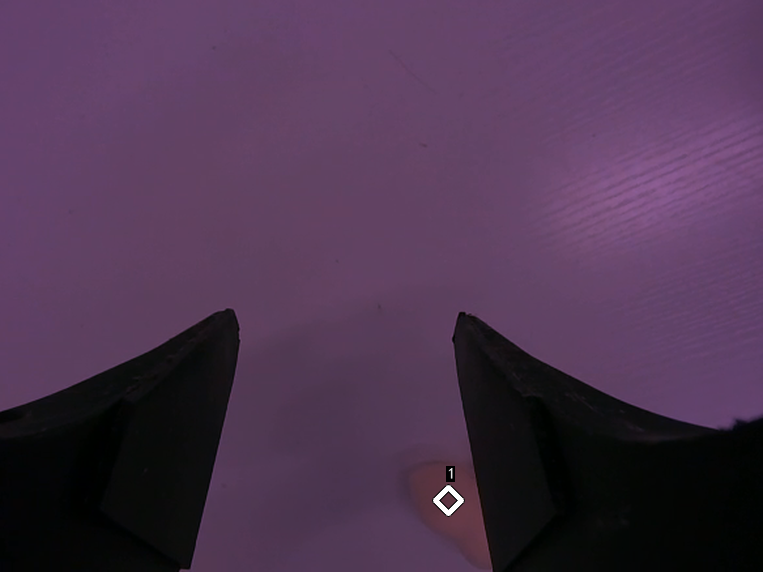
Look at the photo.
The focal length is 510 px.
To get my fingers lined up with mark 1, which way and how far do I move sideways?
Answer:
4.9 cm to the right, approximately.
